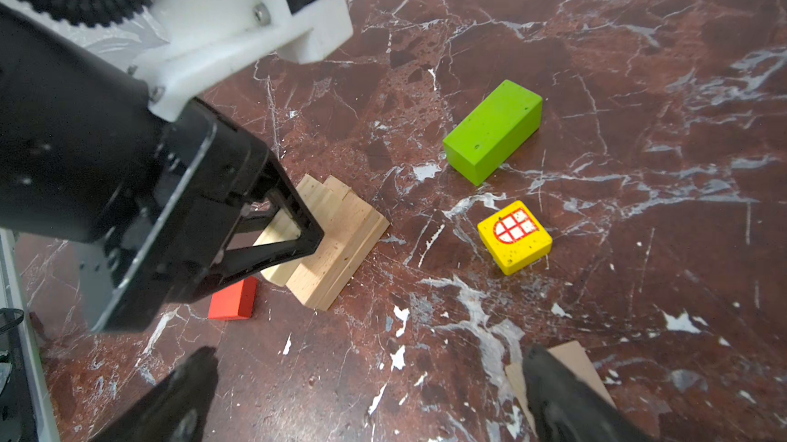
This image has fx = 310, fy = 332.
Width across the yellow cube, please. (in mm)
About 31 mm.
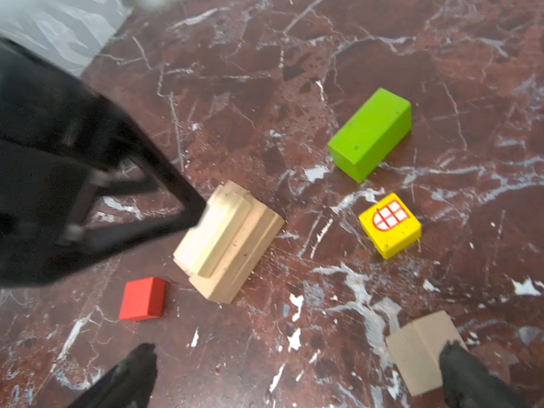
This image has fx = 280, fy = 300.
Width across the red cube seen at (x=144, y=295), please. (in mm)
About 34 mm.
